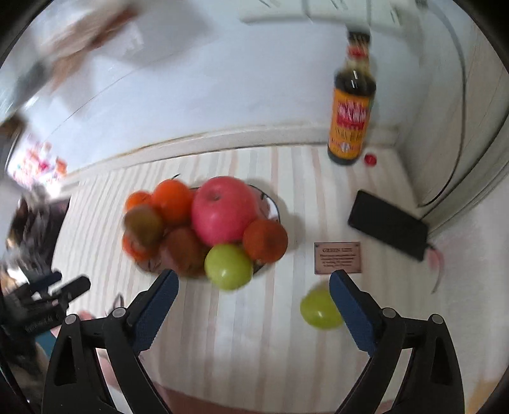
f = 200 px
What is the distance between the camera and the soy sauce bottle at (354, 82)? 19.0 centimeters.
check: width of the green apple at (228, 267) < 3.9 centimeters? No.
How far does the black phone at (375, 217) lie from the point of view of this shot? 27.1 centimeters.
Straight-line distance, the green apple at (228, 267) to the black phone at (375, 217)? 23.2 centimeters.
